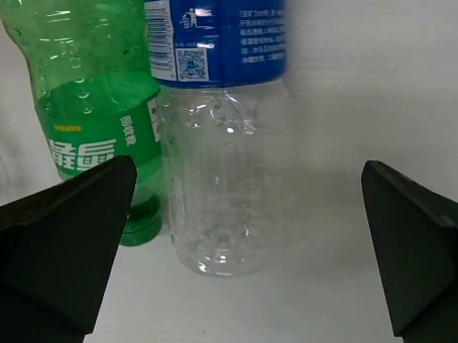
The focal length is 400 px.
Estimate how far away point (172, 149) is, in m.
0.234
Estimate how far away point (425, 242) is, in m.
0.095
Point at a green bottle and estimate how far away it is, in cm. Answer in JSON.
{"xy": [70, 7], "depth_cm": 16.2}
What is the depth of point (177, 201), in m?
0.252
